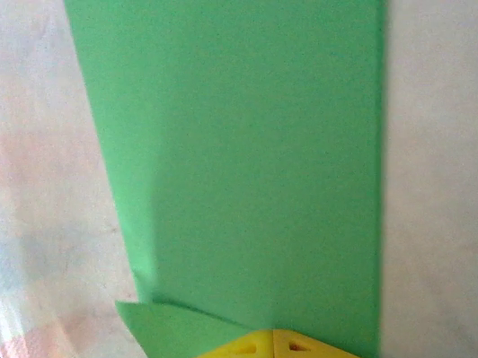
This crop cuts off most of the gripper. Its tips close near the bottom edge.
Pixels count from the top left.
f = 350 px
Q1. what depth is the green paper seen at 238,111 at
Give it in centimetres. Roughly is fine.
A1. roughly 8 centimeters

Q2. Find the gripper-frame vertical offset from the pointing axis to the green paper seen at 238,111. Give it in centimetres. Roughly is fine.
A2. 6 centimeters up

